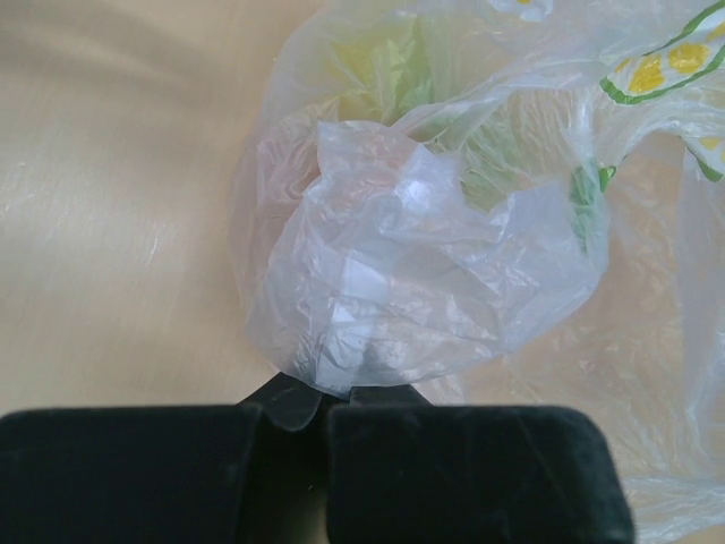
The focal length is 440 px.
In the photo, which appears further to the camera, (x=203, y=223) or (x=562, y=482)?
(x=203, y=223)

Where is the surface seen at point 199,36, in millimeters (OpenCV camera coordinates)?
(-95, -138, 251)

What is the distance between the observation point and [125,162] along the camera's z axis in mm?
230

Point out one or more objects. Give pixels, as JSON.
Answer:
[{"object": "plastic bag", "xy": [419, 262]}]

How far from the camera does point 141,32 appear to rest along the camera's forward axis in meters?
0.237

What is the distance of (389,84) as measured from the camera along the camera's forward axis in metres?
0.207

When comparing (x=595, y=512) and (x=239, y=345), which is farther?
(x=239, y=345)

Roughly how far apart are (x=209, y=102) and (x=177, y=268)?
0.316 feet

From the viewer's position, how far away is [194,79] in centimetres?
24.8

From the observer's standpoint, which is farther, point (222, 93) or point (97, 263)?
point (222, 93)

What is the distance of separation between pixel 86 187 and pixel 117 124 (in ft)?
0.122

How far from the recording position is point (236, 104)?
259 mm

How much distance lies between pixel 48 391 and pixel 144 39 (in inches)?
7.41

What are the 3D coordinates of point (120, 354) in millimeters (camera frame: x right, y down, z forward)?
(-124, 38, 223)

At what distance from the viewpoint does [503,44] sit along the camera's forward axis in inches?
7.94

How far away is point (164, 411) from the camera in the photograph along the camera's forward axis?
0.034 m

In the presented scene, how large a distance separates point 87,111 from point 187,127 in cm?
4.8

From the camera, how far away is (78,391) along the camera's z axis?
21.4 cm
